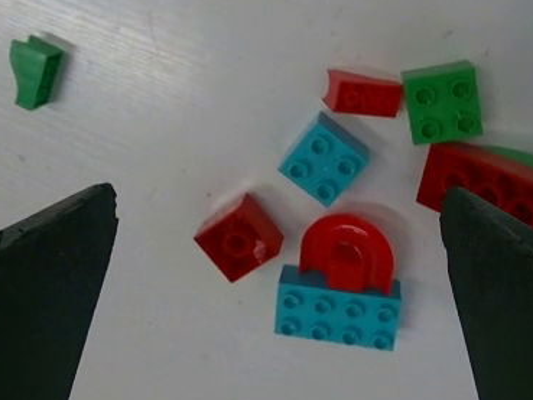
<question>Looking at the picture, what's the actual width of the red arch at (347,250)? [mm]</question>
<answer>47 millimetres</answer>
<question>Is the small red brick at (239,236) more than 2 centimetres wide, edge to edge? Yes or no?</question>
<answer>yes</answer>
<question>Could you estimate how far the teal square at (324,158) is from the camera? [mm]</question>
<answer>268 millimetres</answer>
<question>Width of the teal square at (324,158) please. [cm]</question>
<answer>3.1 centimetres</answer>
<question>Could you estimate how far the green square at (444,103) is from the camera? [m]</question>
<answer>0.252 metres</answer>
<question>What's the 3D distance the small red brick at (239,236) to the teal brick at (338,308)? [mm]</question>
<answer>63 millimetres</answer>
